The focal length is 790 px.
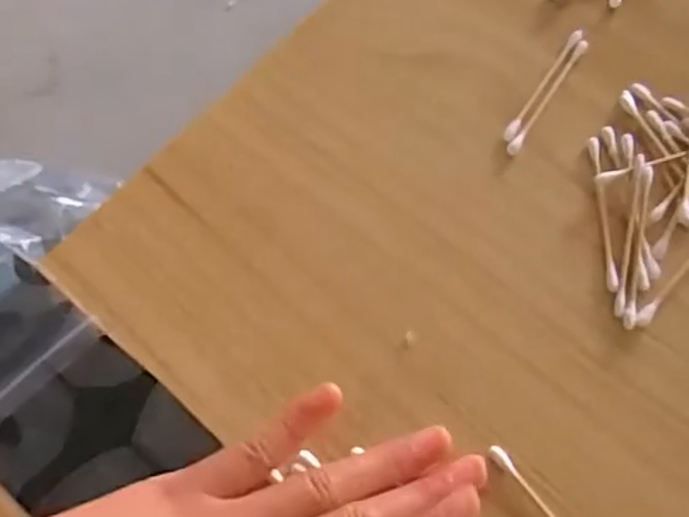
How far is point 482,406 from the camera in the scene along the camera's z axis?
0.30m

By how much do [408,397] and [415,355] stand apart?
1.7 cm

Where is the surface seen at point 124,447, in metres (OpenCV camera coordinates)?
(-0.081, 0.069, 0.304)

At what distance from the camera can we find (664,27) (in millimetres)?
360

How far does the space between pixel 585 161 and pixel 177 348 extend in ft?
0.62

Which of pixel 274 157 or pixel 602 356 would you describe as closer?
pixel 602 356

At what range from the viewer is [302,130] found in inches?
13.82

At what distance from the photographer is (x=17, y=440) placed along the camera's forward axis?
30.7cm

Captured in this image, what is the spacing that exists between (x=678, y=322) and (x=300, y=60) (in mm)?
203

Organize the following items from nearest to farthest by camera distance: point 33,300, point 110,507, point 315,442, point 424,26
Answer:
point 110,507, point 315,442, point 33,300, point 424,26

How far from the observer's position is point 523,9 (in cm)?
36.7

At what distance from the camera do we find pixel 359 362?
310 mm

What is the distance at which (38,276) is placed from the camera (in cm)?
33.1

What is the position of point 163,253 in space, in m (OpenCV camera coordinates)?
(-0.075, -0.002, 0.335)

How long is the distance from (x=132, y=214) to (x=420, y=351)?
0.14 metres

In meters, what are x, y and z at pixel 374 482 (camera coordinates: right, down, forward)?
(0.011, 0.077, 0.277)

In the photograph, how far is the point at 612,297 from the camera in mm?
311

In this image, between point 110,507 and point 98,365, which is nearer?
point 110,507

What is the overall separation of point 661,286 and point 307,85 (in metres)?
0.18

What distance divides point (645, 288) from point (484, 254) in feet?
0.21

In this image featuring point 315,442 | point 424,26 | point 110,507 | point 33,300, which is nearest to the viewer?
point 110,507

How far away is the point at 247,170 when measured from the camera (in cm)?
34.7

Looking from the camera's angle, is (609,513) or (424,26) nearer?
(609,513)
